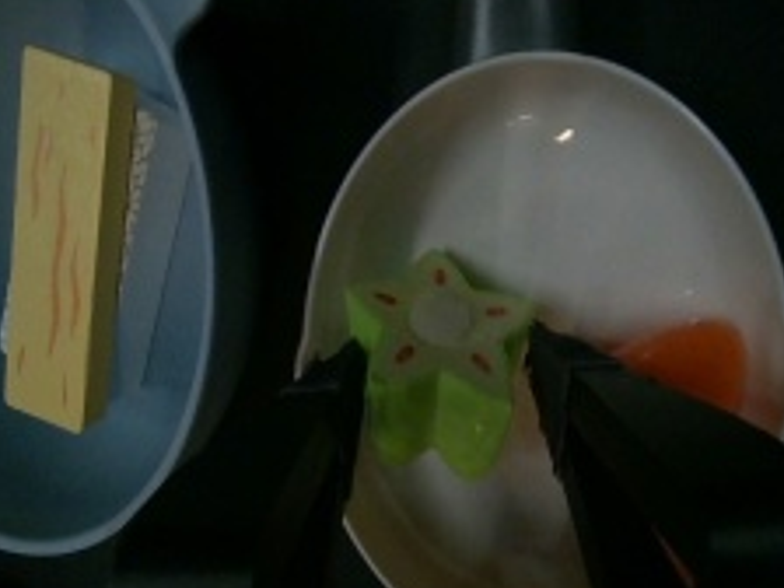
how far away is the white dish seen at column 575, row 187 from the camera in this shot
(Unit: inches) 6.0 in.
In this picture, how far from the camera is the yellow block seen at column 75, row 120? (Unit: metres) 0.140 m.
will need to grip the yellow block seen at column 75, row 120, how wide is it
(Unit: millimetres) 28 mm.
